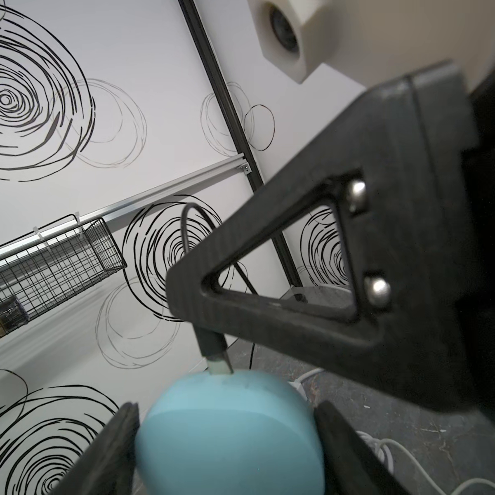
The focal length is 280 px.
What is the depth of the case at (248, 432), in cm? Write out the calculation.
Actual size ≈ 5.1 cm
Opposite edges: (137, 432), (317, 432)
Size in the image = 317 − 137 = 180 px
Distance from the camera = focal length × actual size ÷ size in the image = 280 × 5.1 ÷ 180 = 7.9 cm
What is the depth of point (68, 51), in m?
0.613
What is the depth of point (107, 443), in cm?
7.3
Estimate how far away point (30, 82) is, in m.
0.563
